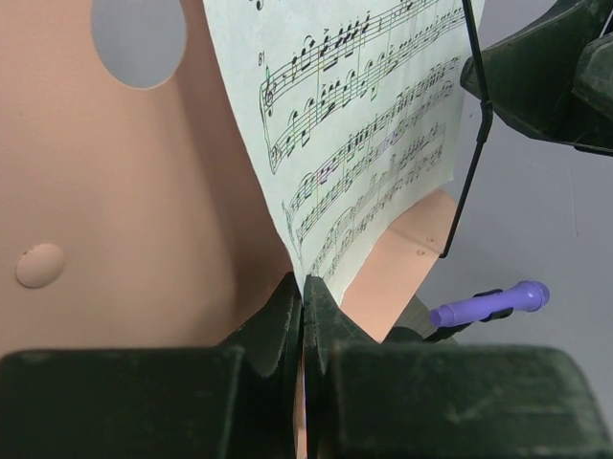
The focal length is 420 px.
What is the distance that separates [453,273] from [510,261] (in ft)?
0.389

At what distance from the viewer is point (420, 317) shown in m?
0.831

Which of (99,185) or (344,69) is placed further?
(344,69)

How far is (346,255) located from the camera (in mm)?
203

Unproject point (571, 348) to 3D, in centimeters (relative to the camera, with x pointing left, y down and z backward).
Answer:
(-45.8, 20.6, -70.5)

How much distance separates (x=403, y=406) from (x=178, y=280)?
0.295ft

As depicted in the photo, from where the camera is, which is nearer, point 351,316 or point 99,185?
point 99,185

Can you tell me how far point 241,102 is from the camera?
0.090m

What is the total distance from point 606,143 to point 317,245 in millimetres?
152

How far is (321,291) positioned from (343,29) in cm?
7.8

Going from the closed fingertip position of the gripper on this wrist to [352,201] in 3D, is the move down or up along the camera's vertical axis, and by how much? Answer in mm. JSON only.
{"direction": "up", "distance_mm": 31}

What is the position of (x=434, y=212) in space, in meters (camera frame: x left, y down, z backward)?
(-0.084, -0.011, -0.270)

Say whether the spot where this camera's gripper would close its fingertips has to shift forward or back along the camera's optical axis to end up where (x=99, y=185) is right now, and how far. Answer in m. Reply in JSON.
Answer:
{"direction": "back", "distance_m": 0.067}

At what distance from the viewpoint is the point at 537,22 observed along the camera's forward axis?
0.192 meters

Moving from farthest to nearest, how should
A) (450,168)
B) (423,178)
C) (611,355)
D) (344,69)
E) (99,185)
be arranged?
(611,355), (450,168), (423,178), (344,69), (99,185)

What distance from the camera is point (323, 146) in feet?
0.461

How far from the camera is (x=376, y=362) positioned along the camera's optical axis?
0.034m

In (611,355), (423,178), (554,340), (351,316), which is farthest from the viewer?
(554,340)

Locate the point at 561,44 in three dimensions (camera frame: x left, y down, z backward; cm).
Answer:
(-12.1, -8.8, -19.4)

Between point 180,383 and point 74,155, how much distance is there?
6.0 cm

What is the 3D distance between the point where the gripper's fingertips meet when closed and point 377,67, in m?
0.084

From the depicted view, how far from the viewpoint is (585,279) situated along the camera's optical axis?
0.645 m

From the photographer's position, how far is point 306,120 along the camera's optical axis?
123mm

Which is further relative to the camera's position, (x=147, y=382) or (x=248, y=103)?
(x=248, y=103)

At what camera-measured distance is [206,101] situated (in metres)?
0.097

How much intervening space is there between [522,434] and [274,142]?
90 mm

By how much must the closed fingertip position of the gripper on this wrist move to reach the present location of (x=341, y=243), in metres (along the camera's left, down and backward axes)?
(-0.018, -0.012, -0.043)
